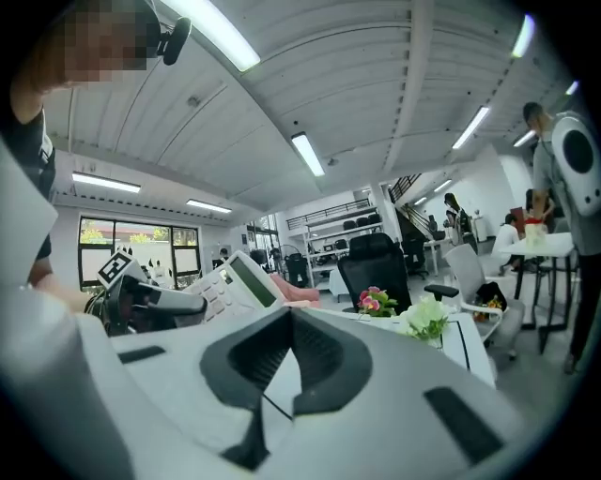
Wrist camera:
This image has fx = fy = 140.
depth of the spot at pixel (165, 226)
Answer:
~3.32 metres.
depth of the spot at pixel (342, 154)
Answer:
~2.49 metres.
depth of the spot at pixel (323, 208)
Answer:
~4.23 metres.
depth of the spot at pixel (282, 209)
Answer:
~4.14 metres.
depth of the spot at pixel (238, 220)
Answer:
~4.45 metres.
depth of the spot at pixel (267, 129)
Answer:
~1.68 metres.
Does the spot at pixel (246, 210) lie beyond 2.5 metres of the camera?
Answer:
Yes.
what is distance between the spot at pixel (282, 209) and the spot at pixel (238, 220)
Answer:
~1.51 metres.
